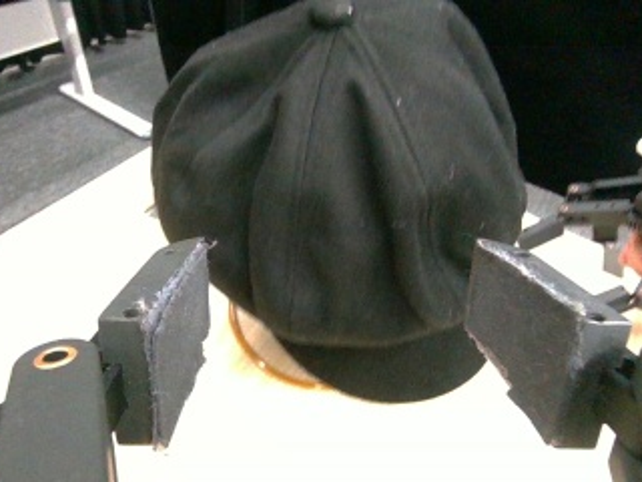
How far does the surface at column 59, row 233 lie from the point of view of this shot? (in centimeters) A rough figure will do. 41 cm
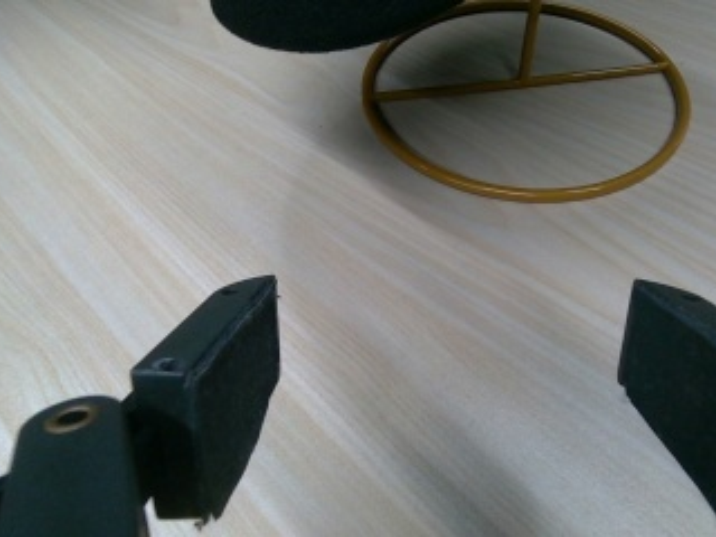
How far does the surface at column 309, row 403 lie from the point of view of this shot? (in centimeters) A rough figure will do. 16 cm
